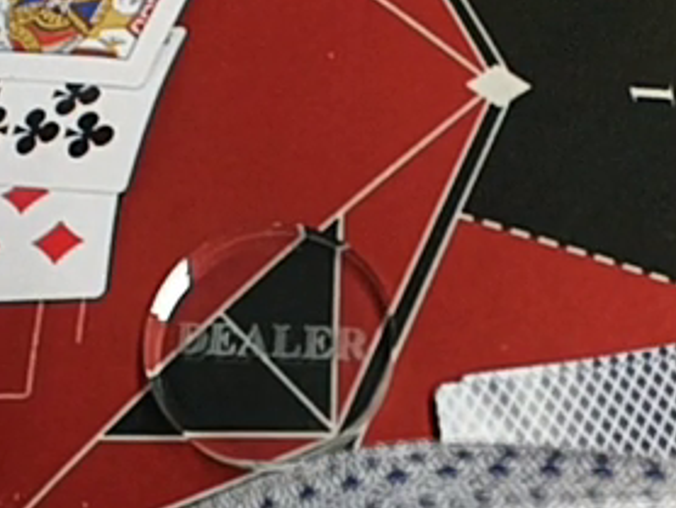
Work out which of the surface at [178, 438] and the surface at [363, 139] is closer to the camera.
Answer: surface at [178, 438]
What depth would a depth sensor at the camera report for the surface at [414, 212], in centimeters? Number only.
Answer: 21.2
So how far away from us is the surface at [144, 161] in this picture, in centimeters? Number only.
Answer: 22.7
